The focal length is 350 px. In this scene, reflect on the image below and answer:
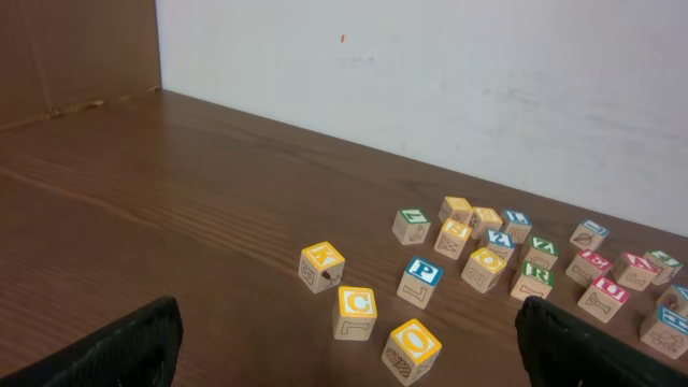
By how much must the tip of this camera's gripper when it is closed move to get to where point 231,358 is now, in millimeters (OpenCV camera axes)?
(-82, 86, 157)

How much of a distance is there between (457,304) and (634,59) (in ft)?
1.417

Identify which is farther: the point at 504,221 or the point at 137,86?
the point at 137,86

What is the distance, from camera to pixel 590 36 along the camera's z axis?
18.68 inches

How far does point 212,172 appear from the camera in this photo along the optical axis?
0.462 metres

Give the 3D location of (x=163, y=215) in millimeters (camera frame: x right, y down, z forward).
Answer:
(-195, 23, 370)

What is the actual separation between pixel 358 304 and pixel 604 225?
476mm

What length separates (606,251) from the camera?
476 mm

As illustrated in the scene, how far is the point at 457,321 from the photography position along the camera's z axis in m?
0.320

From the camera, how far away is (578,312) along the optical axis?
0.360 m

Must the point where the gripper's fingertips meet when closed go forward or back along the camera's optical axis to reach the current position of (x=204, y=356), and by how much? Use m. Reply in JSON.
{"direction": "forward", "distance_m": 0.154}

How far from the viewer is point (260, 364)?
0.251 meters

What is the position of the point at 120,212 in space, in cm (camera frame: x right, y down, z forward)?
(-23.6, 1.9, 36.3)

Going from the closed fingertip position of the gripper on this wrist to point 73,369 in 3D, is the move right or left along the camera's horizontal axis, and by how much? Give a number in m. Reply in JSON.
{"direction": "left", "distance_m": 0.046}

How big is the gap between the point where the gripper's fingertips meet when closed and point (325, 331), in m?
0.207

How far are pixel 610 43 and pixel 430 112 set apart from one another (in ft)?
0.839

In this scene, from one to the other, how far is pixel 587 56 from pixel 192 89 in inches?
26.24

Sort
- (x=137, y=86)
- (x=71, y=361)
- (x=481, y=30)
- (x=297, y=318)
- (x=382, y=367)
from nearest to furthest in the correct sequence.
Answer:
(x=71, y=361) < (x=382, y=367) < (x=297, y=318) < (x=481, y=30) < (x=137, y=86)

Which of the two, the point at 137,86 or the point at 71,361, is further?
the point at 137,86

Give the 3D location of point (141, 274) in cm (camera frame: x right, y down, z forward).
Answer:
(-17.7, 7.0, 29.9)

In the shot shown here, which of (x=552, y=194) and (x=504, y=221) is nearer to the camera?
(x=504, y=221)

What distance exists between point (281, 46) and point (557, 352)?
2.005 ft

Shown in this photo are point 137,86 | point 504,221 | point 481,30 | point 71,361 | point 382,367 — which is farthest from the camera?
point 137,86

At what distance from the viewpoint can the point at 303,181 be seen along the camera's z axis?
1.595 feet

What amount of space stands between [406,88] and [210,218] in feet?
1.216

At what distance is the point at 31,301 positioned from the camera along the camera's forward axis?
25.9cm

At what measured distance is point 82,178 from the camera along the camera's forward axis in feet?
1.307
